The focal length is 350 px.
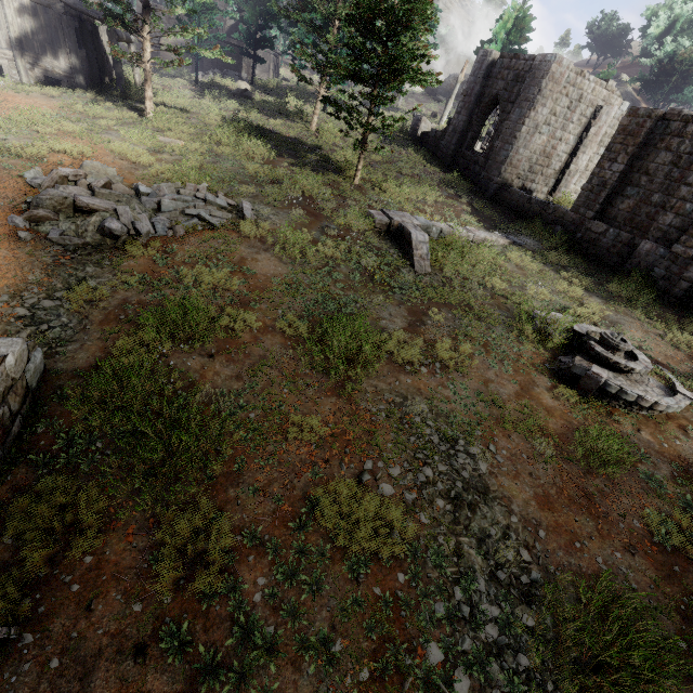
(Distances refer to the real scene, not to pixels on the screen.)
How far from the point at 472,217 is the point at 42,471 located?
18.5m

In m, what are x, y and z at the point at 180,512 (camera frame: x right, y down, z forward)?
(-2.41, 2.41, 5.02)

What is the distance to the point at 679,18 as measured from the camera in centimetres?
5597

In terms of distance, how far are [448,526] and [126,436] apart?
17.3ft

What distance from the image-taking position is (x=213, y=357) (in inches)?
280

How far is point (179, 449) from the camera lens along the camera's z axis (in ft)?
17.2

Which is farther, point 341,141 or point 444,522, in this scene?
point 341,141

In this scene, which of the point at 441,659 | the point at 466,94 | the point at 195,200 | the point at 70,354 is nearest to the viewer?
the point at 441,659

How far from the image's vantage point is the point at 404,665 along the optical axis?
411 centimetres

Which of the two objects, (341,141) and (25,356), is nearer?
(25,356)

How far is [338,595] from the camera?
461 cm

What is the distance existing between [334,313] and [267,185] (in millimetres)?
7303

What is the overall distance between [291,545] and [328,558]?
0.55 metres

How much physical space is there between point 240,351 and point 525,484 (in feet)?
20.2

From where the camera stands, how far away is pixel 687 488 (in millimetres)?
6750

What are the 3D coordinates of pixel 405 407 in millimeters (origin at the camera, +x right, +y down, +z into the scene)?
(1243, 1288, 7297)

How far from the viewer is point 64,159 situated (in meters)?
11.0

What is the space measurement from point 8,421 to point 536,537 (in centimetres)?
819

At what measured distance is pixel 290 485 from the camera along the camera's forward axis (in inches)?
221

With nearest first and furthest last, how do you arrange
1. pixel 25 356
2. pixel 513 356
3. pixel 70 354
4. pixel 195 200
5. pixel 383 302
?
pixel 25 356 → pixel 70 354 → pixel 513 356 → pixel 383 302 → pixel 195 200

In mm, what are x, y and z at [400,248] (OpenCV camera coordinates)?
(1986, -3630, 12836)

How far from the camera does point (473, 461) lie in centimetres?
657

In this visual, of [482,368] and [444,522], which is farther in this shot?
[482,368]
